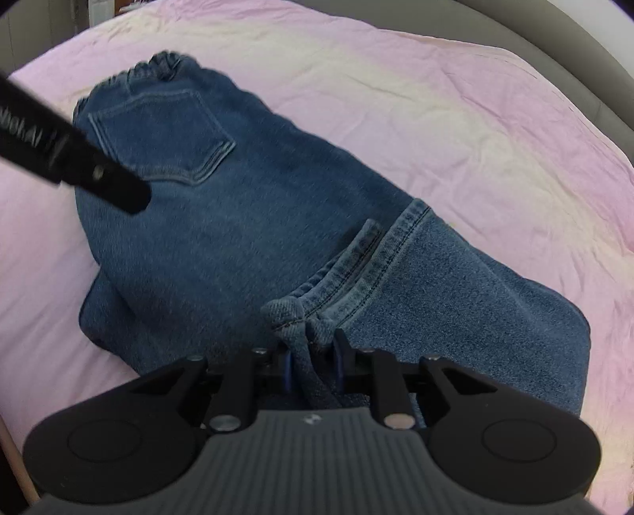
Depth to the surface at column 276, row 106, please. In mm, please. Reply in plain English.
It's 318 millimetres away.
distance camera the surface at column 247, row 232
In mm, please. Reply in plain English.
It's about 193 millimetres away.
Work out how far the surface at column 247, row 232 is from the pants @ column 246, row 222. In mm, please. Reply in plain English.
Roughly 8 millimetres in a straight line.
If I'm looking through this camera, how far away is the pants @ column 246, row 222 (mm)? Reply in plain English.
The camera is 195 millimetres from the pants @ column 246, row 222.
Find the depth of the surface at column 98, row 451. In mm, please. Reply in plain English.
Looks like 39 millimetres.
How much distance separates the camera from the surface at column 429, row 88 (mm)? Reply in plain English.
It's 457 millimetres away.
How far away from the viewer does the surface at column 444, row 123 sit (mm)? Reply in plain English.
Maybe 387 millimetres.
